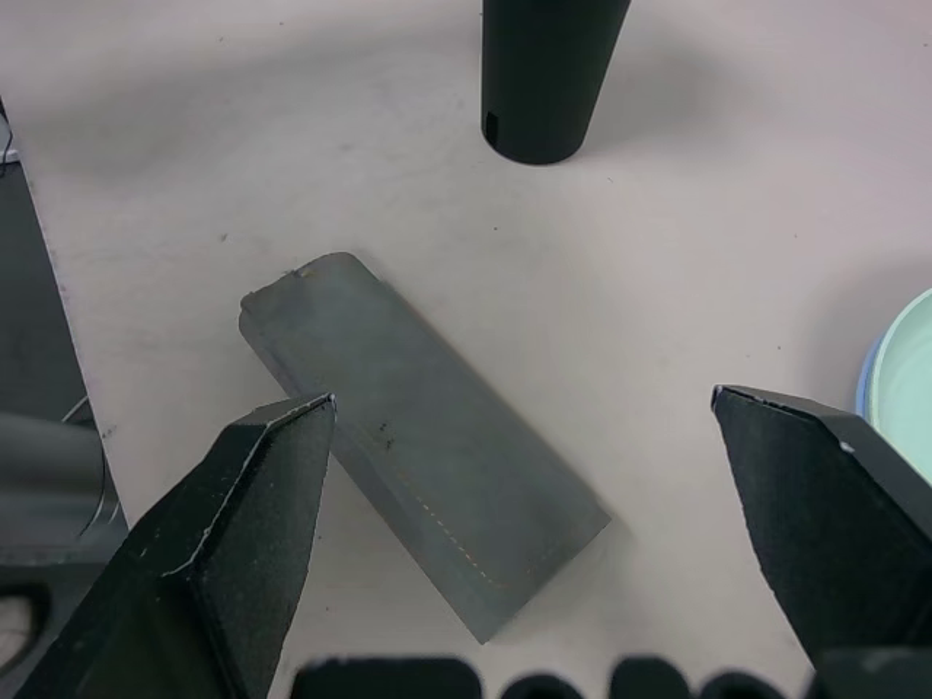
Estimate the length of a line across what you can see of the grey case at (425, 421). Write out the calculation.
Actual span: about 5.6 cm
Opposite edges: (353, 478), (480, 379)
Apparent span = sqrt((480 - 353)^2 + (478 - 379)^2) = 161 px
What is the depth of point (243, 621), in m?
0.067
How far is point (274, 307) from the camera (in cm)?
21.8
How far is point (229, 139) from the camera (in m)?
0.292
